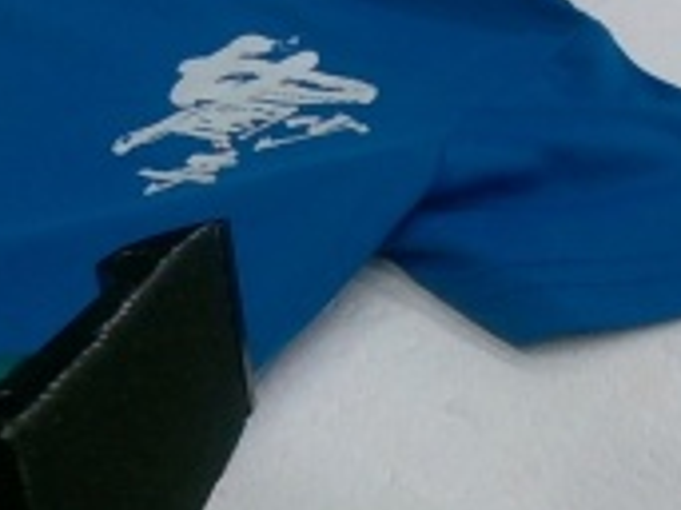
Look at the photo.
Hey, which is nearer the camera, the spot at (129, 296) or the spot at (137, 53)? the spot at (129, 296)
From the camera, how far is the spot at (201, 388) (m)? 0.091 m
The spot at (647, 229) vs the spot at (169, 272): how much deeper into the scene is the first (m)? 0.112 m
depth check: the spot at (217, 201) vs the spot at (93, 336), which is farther the spot at (217, 201)
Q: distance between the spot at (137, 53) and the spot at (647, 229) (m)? 0.170 m
